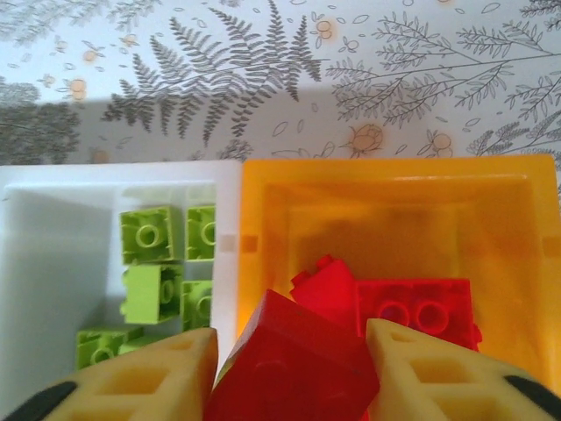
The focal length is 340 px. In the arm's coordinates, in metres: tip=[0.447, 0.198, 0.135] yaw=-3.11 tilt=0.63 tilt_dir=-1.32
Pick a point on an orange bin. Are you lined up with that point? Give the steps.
Orange bin: pixel (263, 228)
Going straight down, the gripper lands at: (287, 340)
Error right in the image ≈ -0.014 m
Error up in the image ≈ 0.035 m
Image right, in the arm's axes = (cos(yaw), sin(yaw)) = (cos(-3.11), sin(-3.11)) = (-1.000, -0.032)
Image up, in the arm's axes = (-sin(yaw), cos(yaw)) = (0.032, -1.000)
Move = error right · image right + error up · image up = -0.014 · (-1.000, -0.032) + 0.035 · (0.032, -1.000) = (0.015, -0.035) m
New position = tip + move = (0.447, 0.198) + (0.015, -0.035) = (0.462, 0.163) m
Length of the move = √(0.015² + (-0.035)²) = 0.038 m
Lined up (within 0.02 m)? 0.038 ≥ 0.02, so no
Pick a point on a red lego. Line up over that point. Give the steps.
Red lego: pixel (298, 377)
Going straight down, the gripper lands at: (287, 340)
Error right in the image ≈ 0.005 m
Error up in the image ≈ -0.005 m
Image right, in the arm's axes = (cos(yaw), sin(yaw)) = (cos(-3.11), sin(-3.11)) = (-1.000, -0.032)
Image up, in the arm's axes = (-sin(yaw), cos(yaw)) = (0.032, -1.000)
Move = error right · image right + error up · image up = 0.005 · (-1.000, -0.032) + (-0.005) · (0.032, -1.000) = (-0.005, 0.005) m
New position = tip + move = (0.447, 0.198) + (-0.005, 0.005) = (0.442, 0.203) m
Length of the move = √((-0.005)² + 0.005²) = 0.007 m
Lined up to begin with (within 0.02 m)? 0.007 < 0.02, so yes
